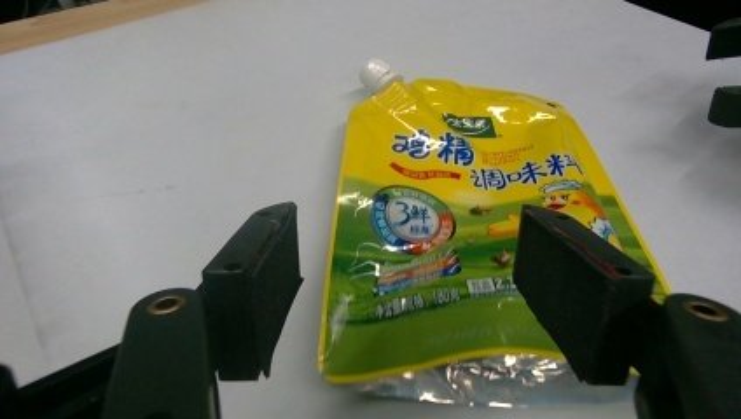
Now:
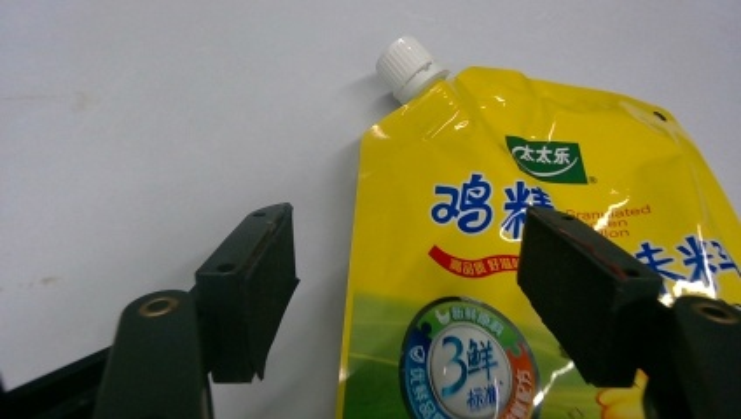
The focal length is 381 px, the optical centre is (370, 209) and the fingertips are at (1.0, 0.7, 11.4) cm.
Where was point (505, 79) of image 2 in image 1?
[444, 85]
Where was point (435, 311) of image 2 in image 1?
[392, 190]
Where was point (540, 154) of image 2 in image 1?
[466, 123]
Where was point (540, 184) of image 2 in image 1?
[464, 137]
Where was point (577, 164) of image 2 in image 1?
[490, 128]
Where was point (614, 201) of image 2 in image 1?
[512, 145]
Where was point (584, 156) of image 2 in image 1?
[495, 124]
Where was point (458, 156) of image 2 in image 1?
[410, 121]
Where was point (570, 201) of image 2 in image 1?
[484, 146]
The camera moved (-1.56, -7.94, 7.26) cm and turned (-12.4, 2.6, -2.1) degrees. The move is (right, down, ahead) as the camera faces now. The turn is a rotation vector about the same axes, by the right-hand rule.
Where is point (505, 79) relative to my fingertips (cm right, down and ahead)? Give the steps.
Same point in image 1: (444, 85)
Lens distortion: small
Corrected for the turn = (444, 85) rotated by (12.4, -2.6, 2.1) degrees = (439, -10)
Disparity in y = -10 - 79 = -89 px
Pixels from centre = -10 - 209 = -219 px
Depth = (focal length * move down - pixels from centre * move ahead) / disparity = (381 * (-7.94) - (-219) * 7.26) / (-89) = (-3025.14 - (-1589.94)) / (-89) = -1435.2 / (-89) = 16.1 cm
Right of the camera = (x - centre x) * depth / focal length = (505 - 370) * 16.1 / 381 = 5.7 cm
Down from the camera = (y - centre y) * depth / focal length = (79 - 209) * 16.1 / 381 = -5.5 cm
Offset = (right, down, depth) - fingertips = (5.7, -5.5, 16.1) - (1.0, 0.7, 11.4) = (4.7, -6.2, 4.7) cm
Is that point where the fingertips would close? no
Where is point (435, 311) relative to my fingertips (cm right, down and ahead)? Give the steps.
Same point in image 1: (392, 190)
Lens distortion: small
Corrected for the turn = (392, 190) rotated by (12.4, -2.6, 2.1) degrees = (377, 106)
Disparity in y = 106 - 311 = -205 px
Pixels from centre = 106 - 209 = -103 px
Depth = (focal length * move down - pixels from centre * move ahead) / disparity = (381 * (-7.94) - (-103) * 7.26) / (-205) = (-3025.14 - (-747.78)) / (-205) = -2277.36 / (-205) = 11.1 cm
Right of the camera = (x - centre x) * depth / focal length = (435 - 370) * 11.1 / 381 = 1.9 cm
Down from the camera = (y - centre y) * depth / focal length = (311 - 209) * 11.1 / 381 = 3.0 cm
Offset = (right, down, depth) - fingertips = (1.9, 3.0, 11.1) - (1.0, 0.7, 11.4) = (0.9, 2.3, -0.3) cm
Is that point where the fingertips would close? no
